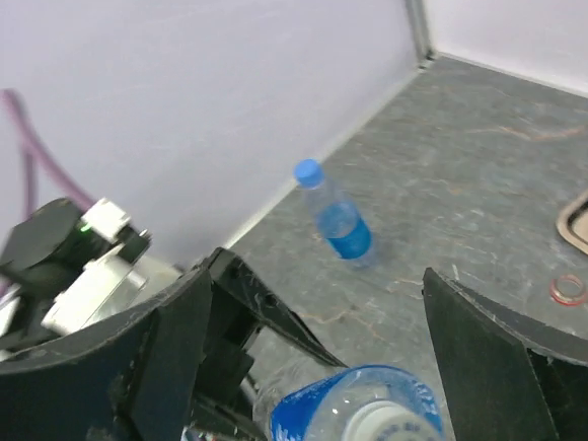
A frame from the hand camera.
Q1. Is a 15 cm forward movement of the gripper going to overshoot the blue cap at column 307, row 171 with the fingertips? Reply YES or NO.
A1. NO.

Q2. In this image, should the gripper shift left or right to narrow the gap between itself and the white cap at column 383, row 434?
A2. right

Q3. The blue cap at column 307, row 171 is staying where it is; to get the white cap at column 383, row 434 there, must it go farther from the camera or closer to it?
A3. farther

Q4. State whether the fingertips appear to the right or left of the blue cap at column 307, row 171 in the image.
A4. right

